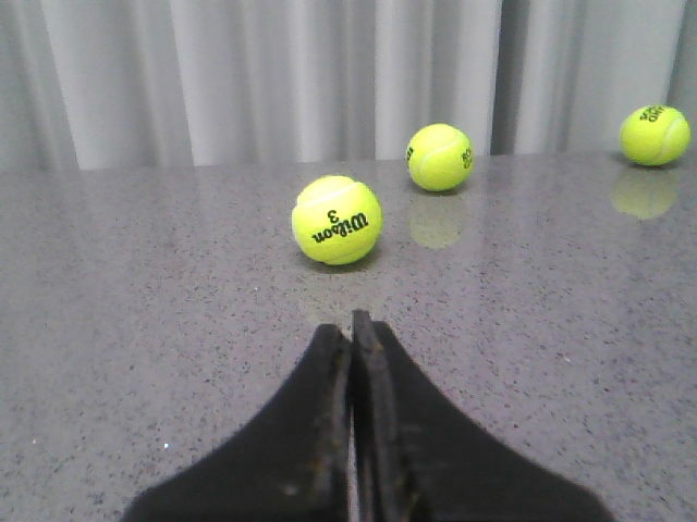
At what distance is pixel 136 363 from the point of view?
314mm

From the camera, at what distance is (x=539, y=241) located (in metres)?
0.434

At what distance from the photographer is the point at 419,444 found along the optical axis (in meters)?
0.071

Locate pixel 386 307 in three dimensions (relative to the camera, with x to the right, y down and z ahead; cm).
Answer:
(2.4, 4.7, 35.5)

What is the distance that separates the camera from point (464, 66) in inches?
25.21

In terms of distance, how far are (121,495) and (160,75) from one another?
531 millimetres

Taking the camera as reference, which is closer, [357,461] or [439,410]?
[439,410]

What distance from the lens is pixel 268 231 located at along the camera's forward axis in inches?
19.03

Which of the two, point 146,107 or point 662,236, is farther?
point 146,107

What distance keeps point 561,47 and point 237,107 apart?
39.5 cm

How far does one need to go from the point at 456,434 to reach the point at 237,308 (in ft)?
1.002

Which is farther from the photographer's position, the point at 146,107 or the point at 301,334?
the point at 146,107

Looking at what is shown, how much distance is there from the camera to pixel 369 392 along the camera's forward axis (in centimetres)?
9.3

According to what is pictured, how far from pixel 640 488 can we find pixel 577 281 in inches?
6.92

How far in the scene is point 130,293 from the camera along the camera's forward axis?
391mm

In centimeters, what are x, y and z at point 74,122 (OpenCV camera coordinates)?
(-33.1, -13.8, 64.9)

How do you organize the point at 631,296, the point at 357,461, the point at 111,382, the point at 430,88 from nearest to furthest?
the point at 357,461
the point at 111,382
the point at 631,296
the point at 430,88

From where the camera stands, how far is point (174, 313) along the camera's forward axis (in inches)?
14.24

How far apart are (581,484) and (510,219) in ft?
0.946

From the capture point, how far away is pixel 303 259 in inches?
16.82

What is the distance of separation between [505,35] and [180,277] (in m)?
0.474

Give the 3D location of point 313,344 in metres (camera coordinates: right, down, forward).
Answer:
(-0.007, 0.022, 0.109)

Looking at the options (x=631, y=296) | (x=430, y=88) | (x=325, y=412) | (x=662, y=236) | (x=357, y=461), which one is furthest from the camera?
(x=430, y=88)
